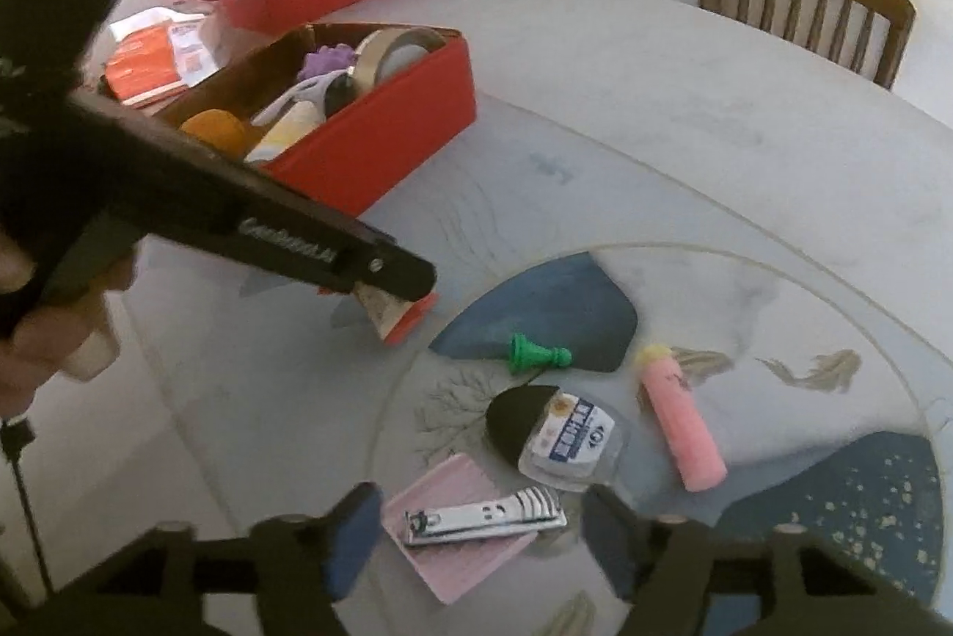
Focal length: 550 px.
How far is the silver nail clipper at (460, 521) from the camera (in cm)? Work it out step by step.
Physical size: about 5.8 cm
Edge pixels: (405, 530), (561, 505)
Apparent size = sqrt((561 - 405)^2 + (530 - 505)^2) = 158 px
Distance from the camera = focal length * physical size / apparent size = 550 * 5.8 / 158 = 20.2 cm
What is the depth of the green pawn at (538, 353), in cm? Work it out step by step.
Physical size: about 2.7 cm
Edge pixels: (508, 353), (571, 353)
Apparent size = 571 - 508 = 63 px
Distance from the camera = focal length * physical size / apparent size = 550 * 2.7 / 63 = 23.6 cm
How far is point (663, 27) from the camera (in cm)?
43.6
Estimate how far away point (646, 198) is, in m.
0.29
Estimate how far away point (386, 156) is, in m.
0.30
